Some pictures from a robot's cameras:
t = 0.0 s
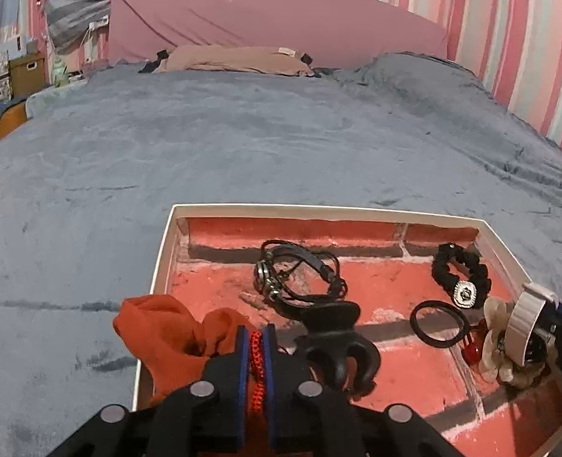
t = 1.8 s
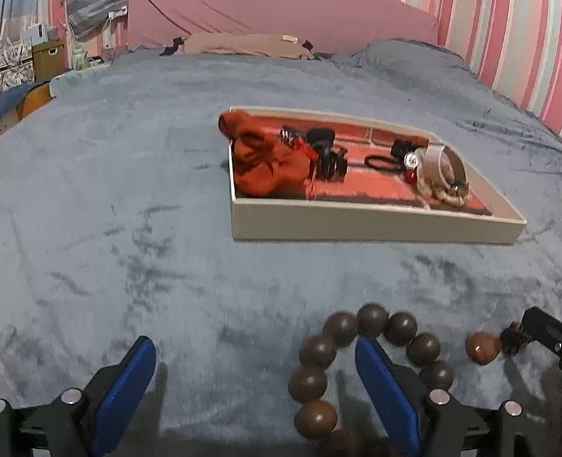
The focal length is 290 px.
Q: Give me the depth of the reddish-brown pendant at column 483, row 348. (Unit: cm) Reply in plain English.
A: The distance between the lens and the reddish-brown pendant at column 483, row 348 is 14.6cm.
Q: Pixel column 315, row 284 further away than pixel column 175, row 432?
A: Yes
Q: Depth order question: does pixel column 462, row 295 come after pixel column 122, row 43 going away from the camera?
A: No
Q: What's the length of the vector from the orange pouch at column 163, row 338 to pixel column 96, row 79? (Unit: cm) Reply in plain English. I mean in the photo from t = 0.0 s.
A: The orange pouch at column 163, row 338 and pixel column 96, row 79 are 124.6cm apart.
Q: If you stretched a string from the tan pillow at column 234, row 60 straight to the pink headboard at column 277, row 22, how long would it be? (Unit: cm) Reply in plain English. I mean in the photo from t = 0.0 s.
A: The distance separating the tan pillow at column 234, row 60 and the pink headboard at column 277, row 22 is roughly 38.9cm.
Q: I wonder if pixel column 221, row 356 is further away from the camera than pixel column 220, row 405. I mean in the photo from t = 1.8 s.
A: Yes
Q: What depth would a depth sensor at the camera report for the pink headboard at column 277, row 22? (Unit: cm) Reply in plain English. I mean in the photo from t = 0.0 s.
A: The image puts the pink headboard at column 277, row 22 at a depth of 125.5cm.
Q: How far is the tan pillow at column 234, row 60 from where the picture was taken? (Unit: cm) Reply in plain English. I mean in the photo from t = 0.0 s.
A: The depth at the tan pillow at column 234, row 60 is 115.4cm.
